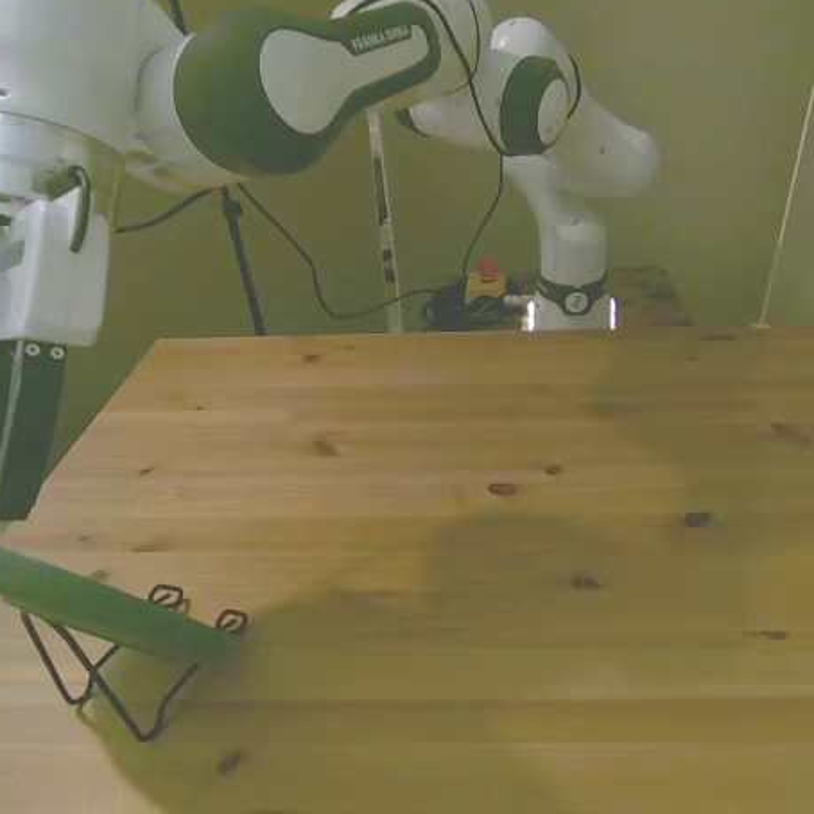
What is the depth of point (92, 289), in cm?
36.4
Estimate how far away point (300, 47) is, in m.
0.429
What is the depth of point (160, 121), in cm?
44.5
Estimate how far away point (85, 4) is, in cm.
40.6
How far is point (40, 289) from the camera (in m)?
0.347
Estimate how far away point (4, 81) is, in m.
0.394
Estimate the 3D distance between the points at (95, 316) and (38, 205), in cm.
6.1
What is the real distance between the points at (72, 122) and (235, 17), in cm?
11.3
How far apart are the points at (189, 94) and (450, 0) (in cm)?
33.6
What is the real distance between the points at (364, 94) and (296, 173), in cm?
8.5
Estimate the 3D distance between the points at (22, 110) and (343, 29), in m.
0.204
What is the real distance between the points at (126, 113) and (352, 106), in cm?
14.4
